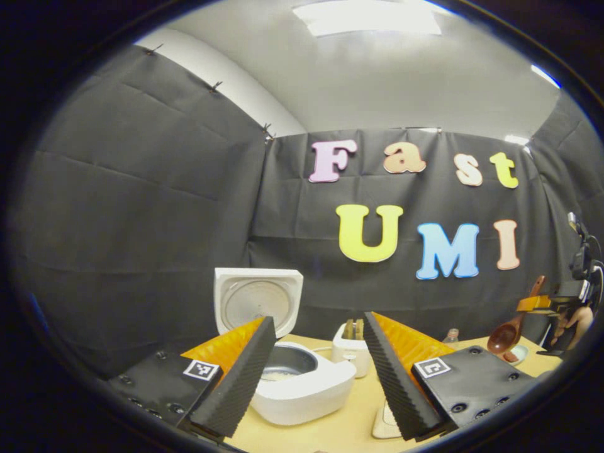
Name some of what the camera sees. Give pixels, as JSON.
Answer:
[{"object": "bright ceiling panel", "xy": [367, 17]}]

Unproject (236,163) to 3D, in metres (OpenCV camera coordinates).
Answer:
(-0.434, -0.466, 1.205)

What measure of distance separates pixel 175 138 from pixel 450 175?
145.3 centimetres

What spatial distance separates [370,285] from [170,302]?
0.968 meters

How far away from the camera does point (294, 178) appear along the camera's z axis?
4.288 ft

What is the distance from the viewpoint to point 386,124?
8.827 feet

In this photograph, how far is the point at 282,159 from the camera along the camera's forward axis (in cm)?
141.7

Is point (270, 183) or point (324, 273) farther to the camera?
point (270, 183)

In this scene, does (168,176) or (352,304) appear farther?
(352,304)

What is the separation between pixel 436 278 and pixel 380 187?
631 millimetres

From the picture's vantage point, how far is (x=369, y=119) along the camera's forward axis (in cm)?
274.3

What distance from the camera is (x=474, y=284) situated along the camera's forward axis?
700mm

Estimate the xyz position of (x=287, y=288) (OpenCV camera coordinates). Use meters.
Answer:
(-0.045, 0.205, 0.560)

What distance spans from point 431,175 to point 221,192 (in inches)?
47.03

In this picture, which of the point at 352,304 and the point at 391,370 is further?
the point at 352,304

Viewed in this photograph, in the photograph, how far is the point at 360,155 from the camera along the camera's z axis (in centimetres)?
116.4

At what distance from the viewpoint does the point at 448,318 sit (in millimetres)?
715

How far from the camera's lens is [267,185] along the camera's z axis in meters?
1.377
